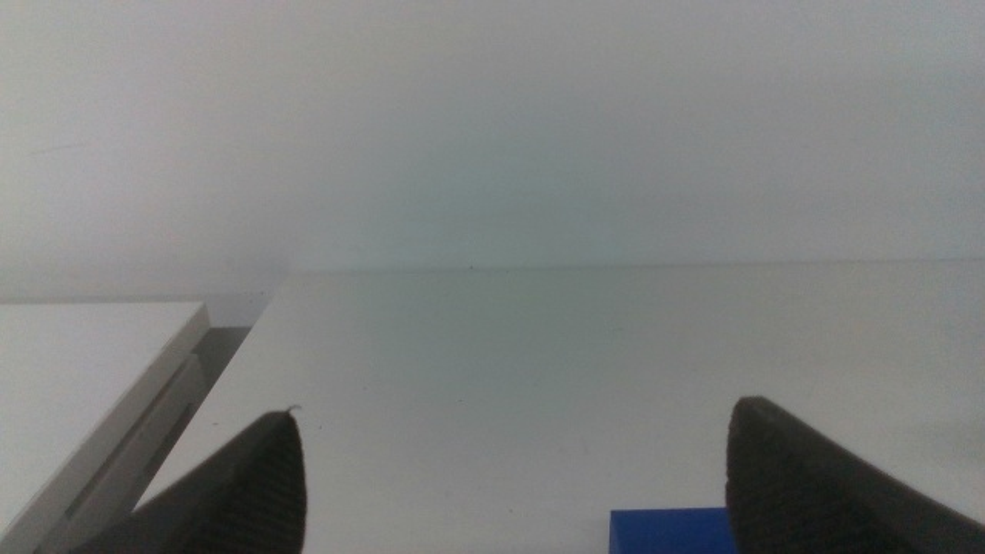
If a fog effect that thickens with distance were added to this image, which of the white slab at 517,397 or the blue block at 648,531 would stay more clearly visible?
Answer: The blue block
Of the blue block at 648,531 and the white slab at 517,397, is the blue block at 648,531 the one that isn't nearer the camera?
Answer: No
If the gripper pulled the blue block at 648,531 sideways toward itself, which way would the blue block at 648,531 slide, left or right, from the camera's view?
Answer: Left
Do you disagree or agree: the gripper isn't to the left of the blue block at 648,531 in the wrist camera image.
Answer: Disagree
